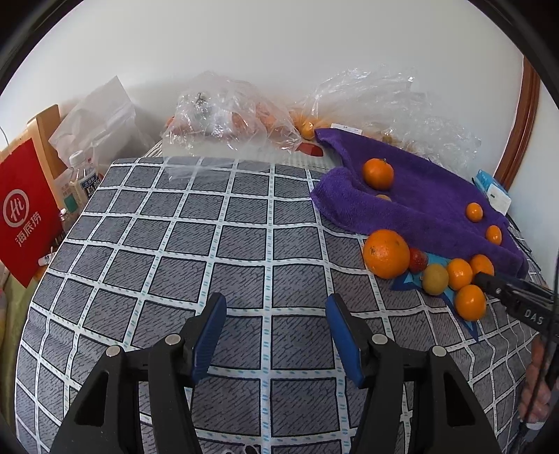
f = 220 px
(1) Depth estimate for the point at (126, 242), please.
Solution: Depth: 148 millimeters.
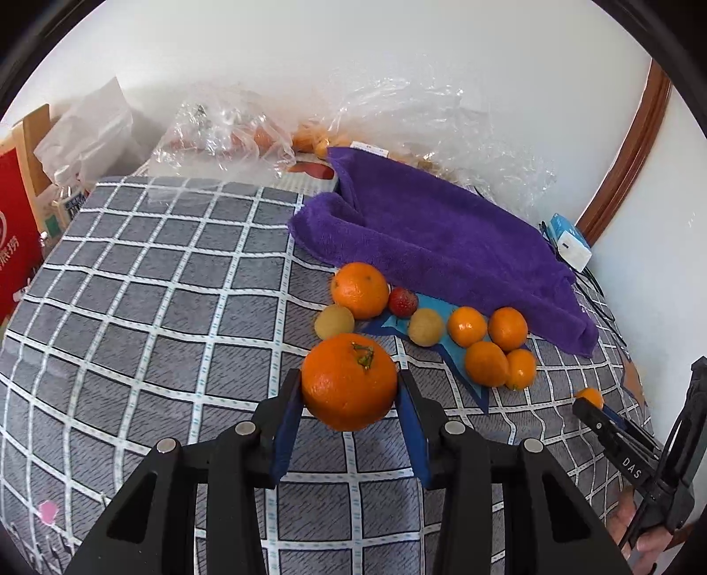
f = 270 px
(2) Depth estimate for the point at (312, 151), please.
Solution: Depth: 370 millimeters.
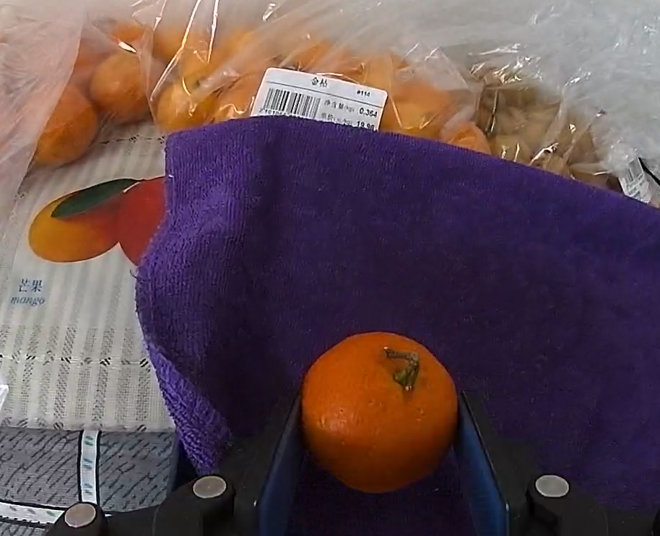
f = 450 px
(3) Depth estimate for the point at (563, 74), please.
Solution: Depth: 210 millimeters.
